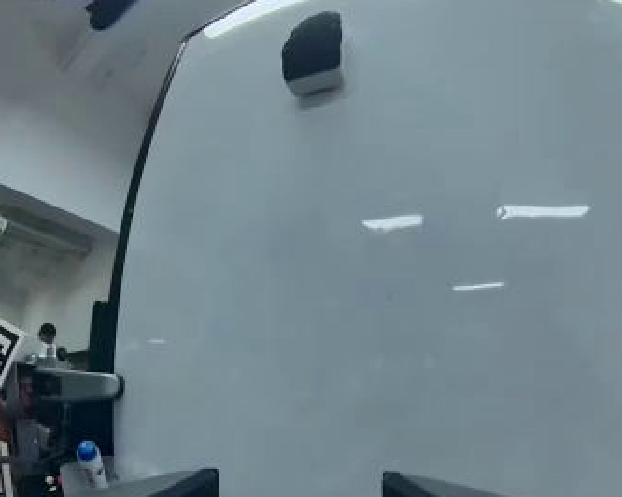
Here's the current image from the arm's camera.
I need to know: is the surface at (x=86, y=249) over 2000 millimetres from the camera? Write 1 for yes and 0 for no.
1
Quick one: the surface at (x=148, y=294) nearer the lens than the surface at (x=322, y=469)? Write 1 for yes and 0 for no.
0
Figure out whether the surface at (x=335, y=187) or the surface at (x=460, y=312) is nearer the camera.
the surface at (x=460, y=312)
